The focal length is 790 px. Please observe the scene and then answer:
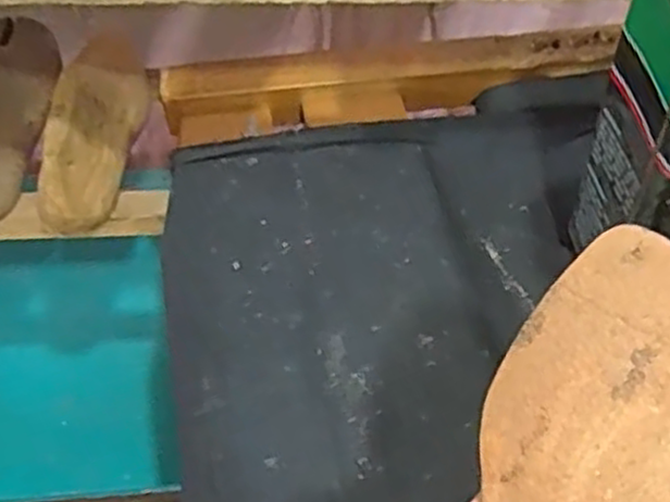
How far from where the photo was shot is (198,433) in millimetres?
515

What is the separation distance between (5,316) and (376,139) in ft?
1.590

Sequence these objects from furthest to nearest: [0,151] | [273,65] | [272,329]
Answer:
[273,65] > [0,151] > [272,329]

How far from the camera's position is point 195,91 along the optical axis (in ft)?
2.358

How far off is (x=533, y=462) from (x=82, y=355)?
70.9 centimetres

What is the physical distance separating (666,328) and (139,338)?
71.5 centimetres

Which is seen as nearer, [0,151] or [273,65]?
[0,151]

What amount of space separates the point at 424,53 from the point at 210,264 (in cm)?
29.1

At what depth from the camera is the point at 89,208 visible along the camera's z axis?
0.647m

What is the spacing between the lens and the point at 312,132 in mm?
697

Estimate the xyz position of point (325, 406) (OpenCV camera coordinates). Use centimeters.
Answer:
(-0.6, 10.8, 53.0)

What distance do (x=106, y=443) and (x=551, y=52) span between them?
0.581 meters

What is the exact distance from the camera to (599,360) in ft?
0.864

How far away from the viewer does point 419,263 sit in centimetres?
61.1

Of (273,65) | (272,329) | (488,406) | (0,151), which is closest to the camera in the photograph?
(488,406)

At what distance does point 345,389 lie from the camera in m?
0.540

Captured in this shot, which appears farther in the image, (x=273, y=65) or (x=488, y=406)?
(x=273, y=65)

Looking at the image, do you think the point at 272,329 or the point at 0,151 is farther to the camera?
the point at 0,151

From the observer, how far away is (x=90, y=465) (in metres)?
0.782

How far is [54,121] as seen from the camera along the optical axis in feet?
2.055

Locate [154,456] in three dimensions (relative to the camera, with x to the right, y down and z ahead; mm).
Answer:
(-181, 210, 791)

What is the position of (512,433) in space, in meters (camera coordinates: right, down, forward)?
(0.062, 0.064, 0.265)

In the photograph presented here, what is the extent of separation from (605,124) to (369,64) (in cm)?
27.0
